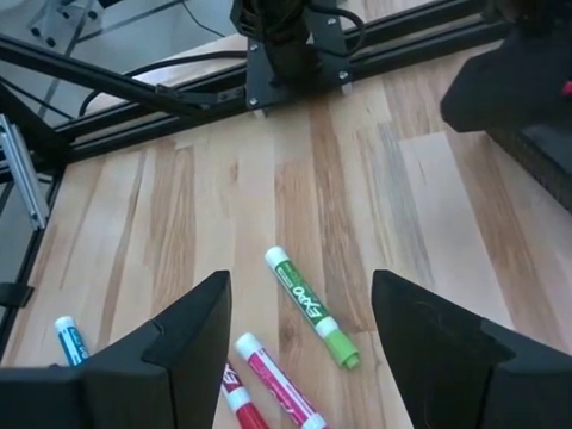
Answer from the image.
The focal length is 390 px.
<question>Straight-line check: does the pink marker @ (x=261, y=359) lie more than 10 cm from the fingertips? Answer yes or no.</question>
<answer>yes</answer>
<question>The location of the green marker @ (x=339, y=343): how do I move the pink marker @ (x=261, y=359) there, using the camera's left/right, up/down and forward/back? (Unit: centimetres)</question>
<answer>right by 5.8 cm, up by 1.8 cm and back by 1.6 cm</answer>
